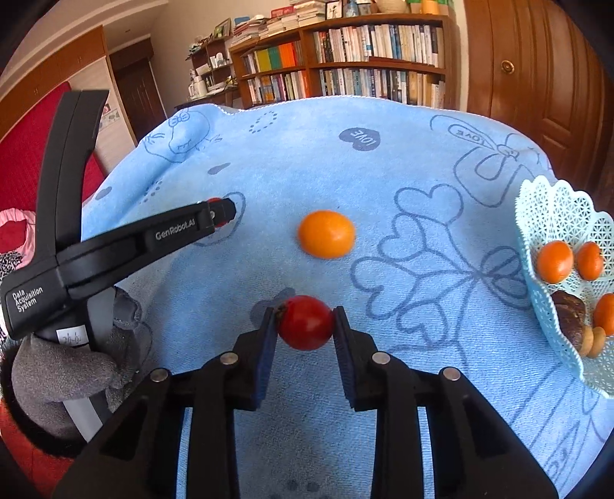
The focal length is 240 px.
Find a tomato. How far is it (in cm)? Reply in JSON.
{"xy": [303, 319], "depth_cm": 11.2}
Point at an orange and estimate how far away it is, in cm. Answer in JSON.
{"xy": [327, 234], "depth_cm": 16.5}
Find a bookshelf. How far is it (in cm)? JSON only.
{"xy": [314, 80], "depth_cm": 112.8}
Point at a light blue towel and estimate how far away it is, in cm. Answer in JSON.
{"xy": [427, 184], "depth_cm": 21.8}
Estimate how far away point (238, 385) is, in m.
0.07
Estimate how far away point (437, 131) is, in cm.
30.6
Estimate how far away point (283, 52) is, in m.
1.16
